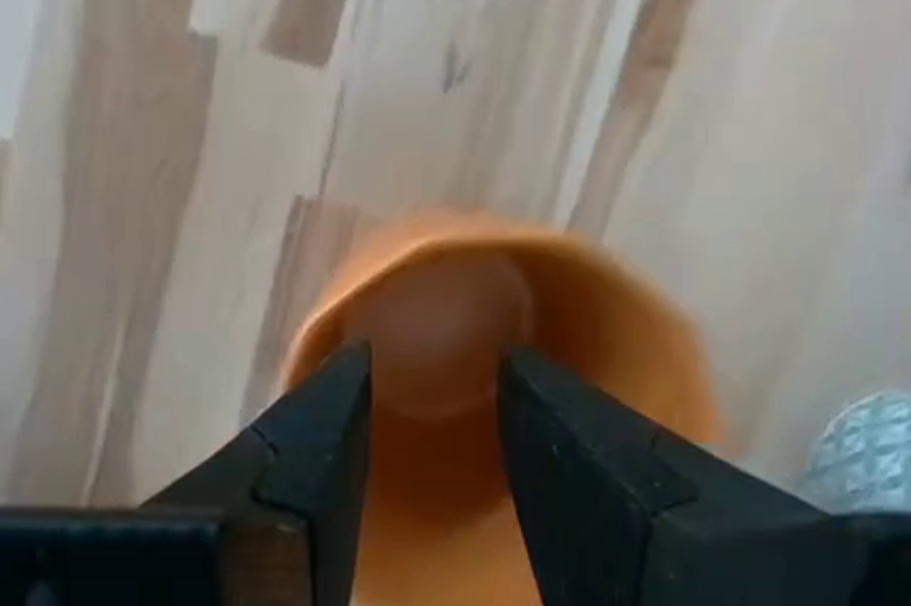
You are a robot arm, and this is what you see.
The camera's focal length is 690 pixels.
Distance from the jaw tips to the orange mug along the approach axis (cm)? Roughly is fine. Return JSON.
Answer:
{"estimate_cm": 11}
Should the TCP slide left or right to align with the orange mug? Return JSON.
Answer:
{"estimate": "right"}
